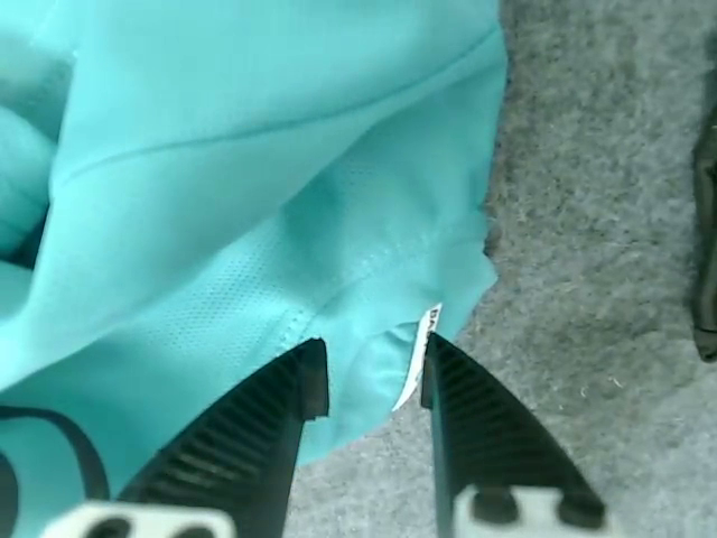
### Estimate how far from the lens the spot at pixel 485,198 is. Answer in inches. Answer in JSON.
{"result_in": 5.8}

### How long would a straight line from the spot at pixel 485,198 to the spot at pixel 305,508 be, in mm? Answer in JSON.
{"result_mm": 146}

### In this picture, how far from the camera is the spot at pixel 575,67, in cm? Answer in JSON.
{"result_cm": 13.2}

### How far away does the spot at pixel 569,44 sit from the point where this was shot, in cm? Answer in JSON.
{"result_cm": 12.9}

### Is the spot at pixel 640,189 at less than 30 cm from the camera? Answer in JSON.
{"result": true}

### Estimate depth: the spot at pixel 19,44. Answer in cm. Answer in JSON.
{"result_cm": 12.1}

